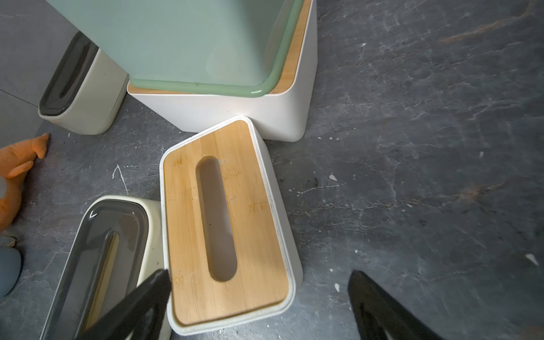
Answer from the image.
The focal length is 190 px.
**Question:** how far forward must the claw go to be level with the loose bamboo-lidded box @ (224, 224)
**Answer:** 84 mm.

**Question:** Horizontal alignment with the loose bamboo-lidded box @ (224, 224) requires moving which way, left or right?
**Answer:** Left.

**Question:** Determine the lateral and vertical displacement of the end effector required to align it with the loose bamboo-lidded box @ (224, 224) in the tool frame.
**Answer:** 39 mm to the left and 41 mm down.

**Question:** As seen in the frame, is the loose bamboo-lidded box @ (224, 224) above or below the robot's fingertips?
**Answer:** Above.

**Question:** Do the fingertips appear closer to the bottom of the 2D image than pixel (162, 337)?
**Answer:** No.

